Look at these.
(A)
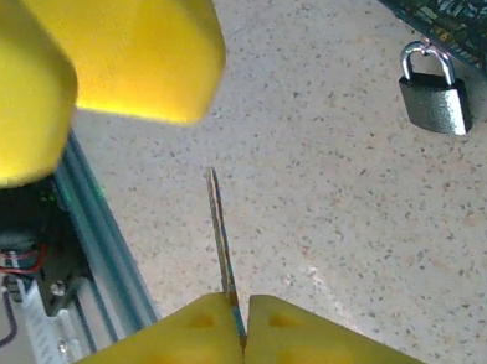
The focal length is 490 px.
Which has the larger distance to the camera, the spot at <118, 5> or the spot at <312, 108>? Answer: the spot at <312, 108>
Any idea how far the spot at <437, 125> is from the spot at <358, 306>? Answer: approx. 10.6 centimeters
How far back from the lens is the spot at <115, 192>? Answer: approx. 43.8 centimeters
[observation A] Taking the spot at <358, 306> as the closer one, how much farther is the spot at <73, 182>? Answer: approx. 21.8 centimeters
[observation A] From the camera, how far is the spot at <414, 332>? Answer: approx. 24.8 centimeters
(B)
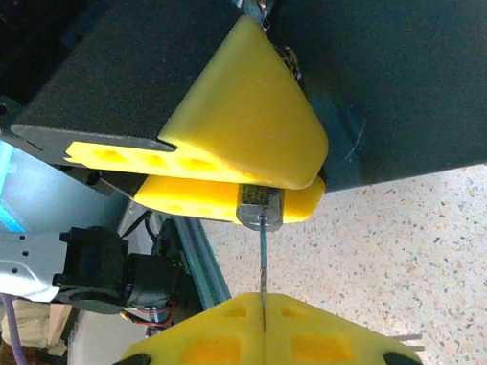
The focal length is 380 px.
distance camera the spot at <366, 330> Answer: approx. 7.0 centimeters
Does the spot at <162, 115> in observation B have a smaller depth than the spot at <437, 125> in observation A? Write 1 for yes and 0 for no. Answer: 1
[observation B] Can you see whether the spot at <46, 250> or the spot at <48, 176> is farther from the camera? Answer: the spot at <48, 176>
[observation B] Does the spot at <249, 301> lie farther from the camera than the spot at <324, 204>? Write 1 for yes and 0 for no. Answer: 0
